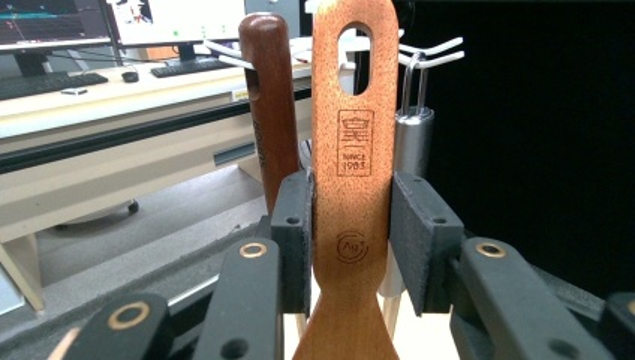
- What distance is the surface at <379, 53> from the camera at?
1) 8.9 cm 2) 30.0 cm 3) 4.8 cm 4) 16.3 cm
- 1
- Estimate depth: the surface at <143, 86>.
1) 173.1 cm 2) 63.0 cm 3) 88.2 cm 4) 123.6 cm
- 4
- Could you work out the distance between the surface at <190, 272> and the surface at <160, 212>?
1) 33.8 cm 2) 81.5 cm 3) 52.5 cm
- 3
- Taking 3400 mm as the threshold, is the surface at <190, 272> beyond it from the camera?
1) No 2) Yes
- 1
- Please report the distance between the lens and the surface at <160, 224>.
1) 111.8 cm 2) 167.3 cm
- 2
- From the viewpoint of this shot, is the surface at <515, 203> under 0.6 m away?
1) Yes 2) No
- 2
